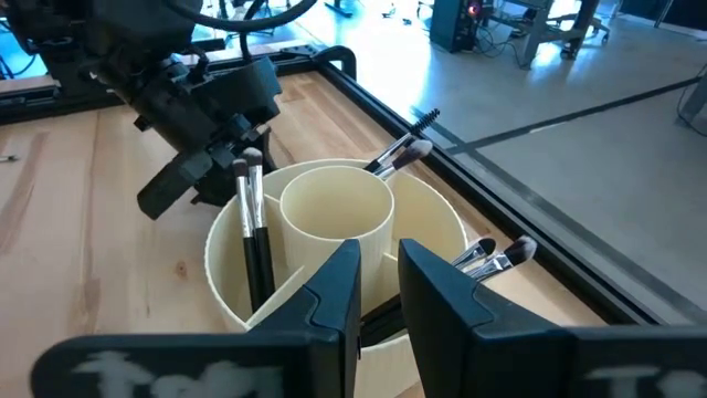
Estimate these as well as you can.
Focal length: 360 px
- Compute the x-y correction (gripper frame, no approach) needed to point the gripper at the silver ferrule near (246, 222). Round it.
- 8 centimetres to the left, 4 centimetres down
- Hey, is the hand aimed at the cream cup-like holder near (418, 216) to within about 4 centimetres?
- no
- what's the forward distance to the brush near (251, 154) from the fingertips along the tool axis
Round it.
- about 14 centimetres
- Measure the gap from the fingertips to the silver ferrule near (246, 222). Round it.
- about 14 centimetres
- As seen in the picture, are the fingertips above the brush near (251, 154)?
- no
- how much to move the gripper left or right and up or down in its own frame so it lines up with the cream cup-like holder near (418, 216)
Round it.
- 3 centimetres to the right, 4 centimetres down
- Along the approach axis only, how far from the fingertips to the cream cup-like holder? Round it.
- about 13 centimetres
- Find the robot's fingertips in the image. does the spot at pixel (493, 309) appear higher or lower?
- lower
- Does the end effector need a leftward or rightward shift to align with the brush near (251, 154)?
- left
